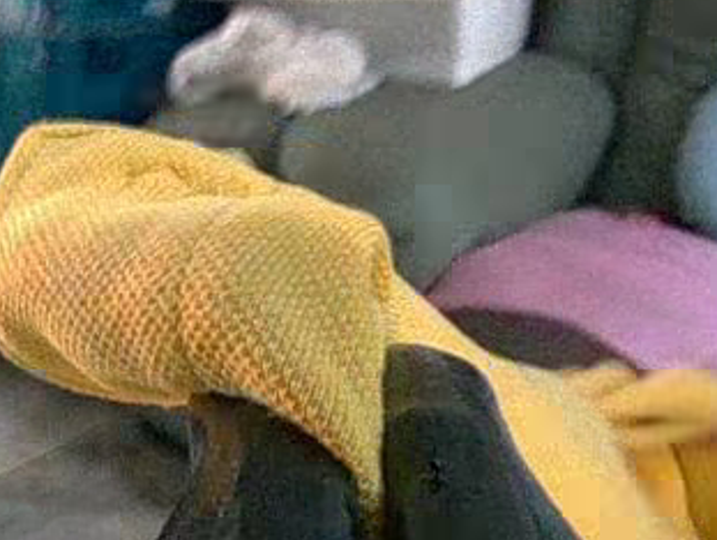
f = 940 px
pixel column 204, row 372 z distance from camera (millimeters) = 76
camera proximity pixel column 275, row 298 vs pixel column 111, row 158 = pixel column 275, row 298
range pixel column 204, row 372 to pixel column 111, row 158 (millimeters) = 32
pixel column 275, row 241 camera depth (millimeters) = 77
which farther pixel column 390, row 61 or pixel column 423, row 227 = pixel column 390, row 61
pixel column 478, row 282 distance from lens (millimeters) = 976
